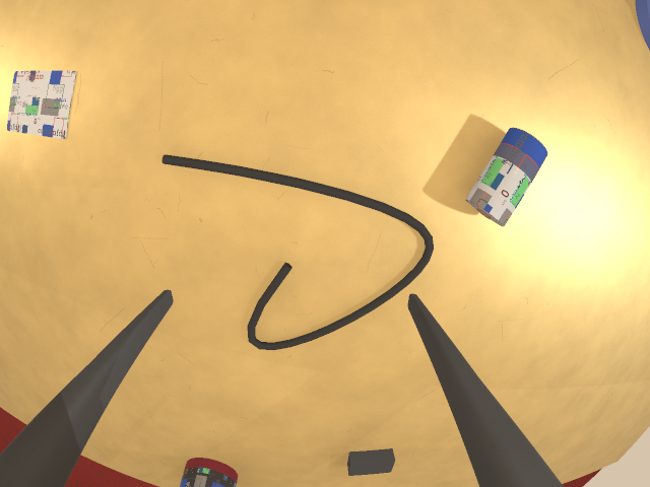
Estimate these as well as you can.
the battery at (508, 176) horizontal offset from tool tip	0.130 metres to the right
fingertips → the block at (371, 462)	0.297 metres
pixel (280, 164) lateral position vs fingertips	0.014 metres to the left
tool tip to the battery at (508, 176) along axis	0.088 metres
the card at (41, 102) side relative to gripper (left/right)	left
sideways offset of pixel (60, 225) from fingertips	0.207 metres to the left
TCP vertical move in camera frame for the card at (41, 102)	up
